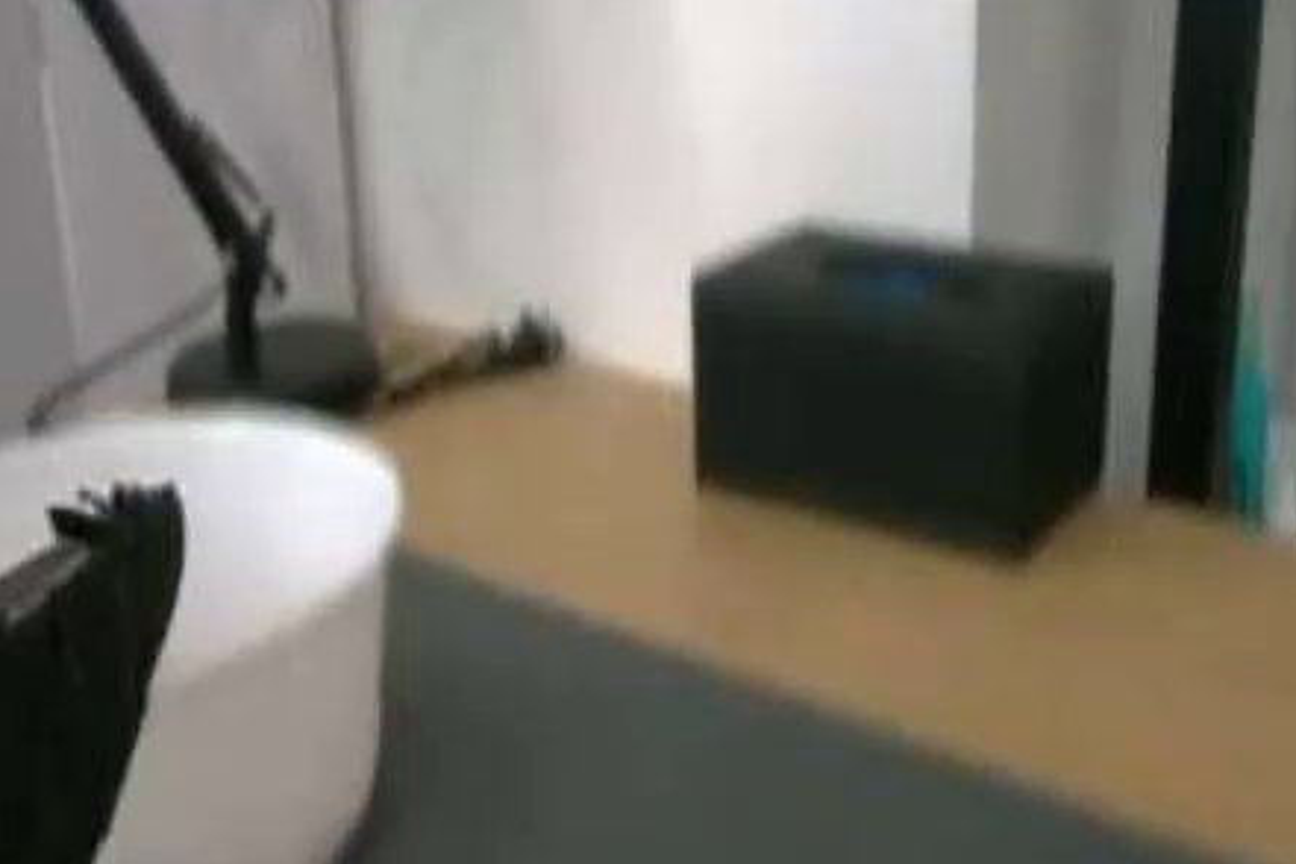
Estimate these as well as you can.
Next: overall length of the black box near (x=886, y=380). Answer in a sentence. At its longest, the black box near (x=886, y=380) measures roughly 22.7 cm.
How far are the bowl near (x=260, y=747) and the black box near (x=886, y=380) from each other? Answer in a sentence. The vector from the bowl near (x=260, y=747) to the black box near (x=886, y=380) has a length of 38.7 cm.
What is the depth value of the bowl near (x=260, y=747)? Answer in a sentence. The bowl near (x=260, y=747) appears at a camera distance of 48.3 cm.
